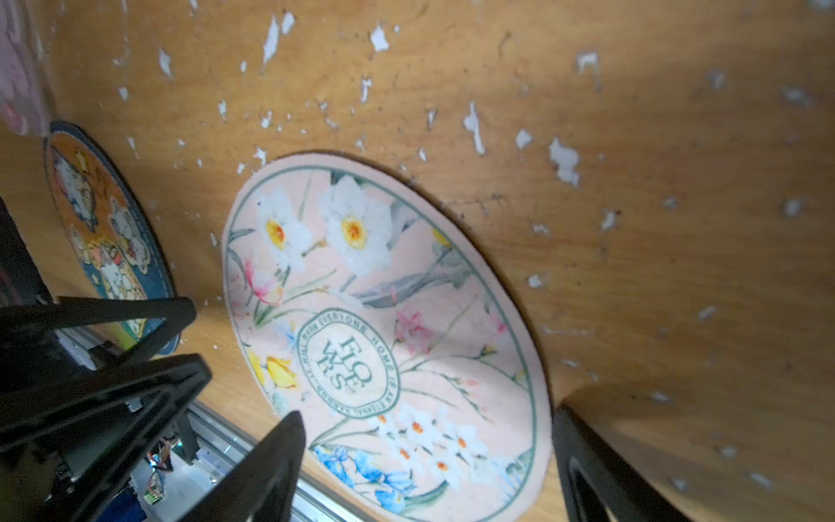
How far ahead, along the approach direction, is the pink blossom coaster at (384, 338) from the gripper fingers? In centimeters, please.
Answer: 3.0 centimeters.
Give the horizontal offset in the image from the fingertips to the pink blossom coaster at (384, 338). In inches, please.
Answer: Left 0.6 inches.
